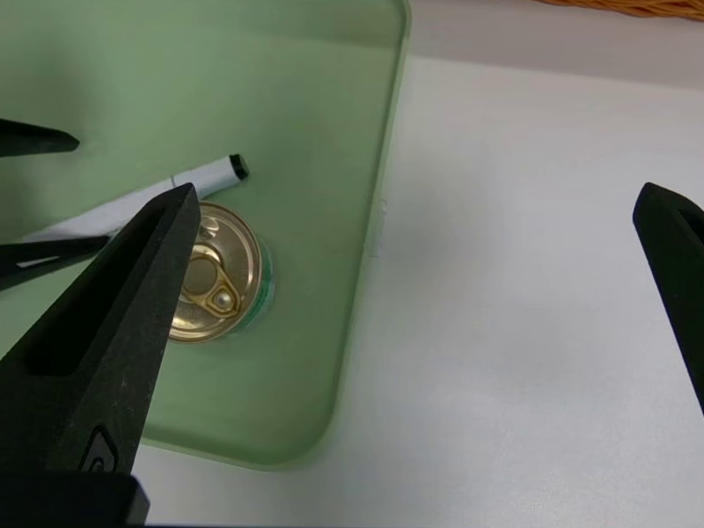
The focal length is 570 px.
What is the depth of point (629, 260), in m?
0.282
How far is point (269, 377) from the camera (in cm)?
28.5
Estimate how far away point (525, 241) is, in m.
0.289
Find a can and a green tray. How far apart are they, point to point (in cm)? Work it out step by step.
Can: at (225, 295), depth ≈ 26.1 cm
Green tray: at (198, 57), depth ≈ 32.9 cm
Gap across the image ≈ 13.3 cm
Depth gap = 32.9 − 26.1 = 6.8 cm
Distance = √(gap across the image² + depth gap²) = √(13.3² + 6.8²) = 14.9 cm
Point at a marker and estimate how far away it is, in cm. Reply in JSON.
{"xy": [222, 173], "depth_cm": 29.5}
